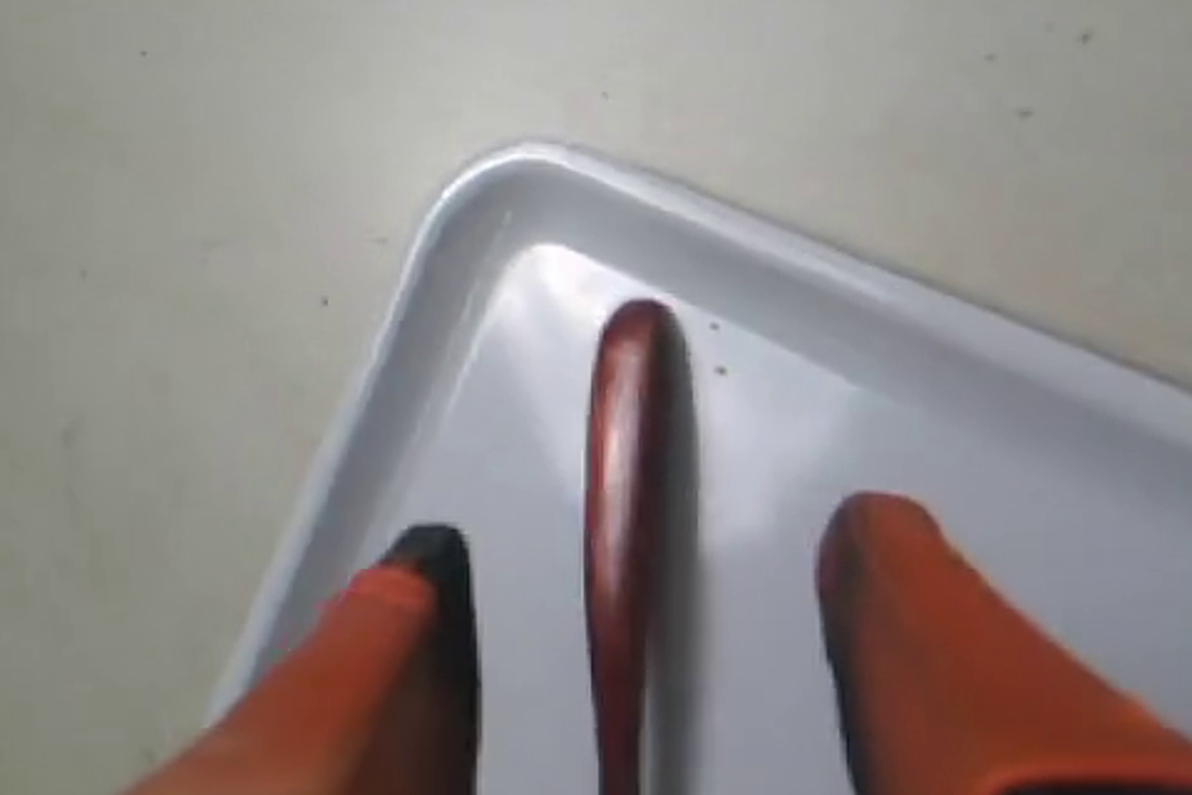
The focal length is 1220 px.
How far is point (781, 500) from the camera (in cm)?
20.6
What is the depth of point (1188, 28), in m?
0.180
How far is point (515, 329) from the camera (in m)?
0.236
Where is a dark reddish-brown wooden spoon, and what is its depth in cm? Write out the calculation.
Position in the image: (627, 453)
Edge pixels: (586, 612), (650, 614)
Span in the image = √((650 − 586)² + (614 − 612)²) = 64 px
True span ≈ 1.1 cm
Distance = focal length × true span / span in the image = 1220 × 1.1 / 64 = 21.0 cm
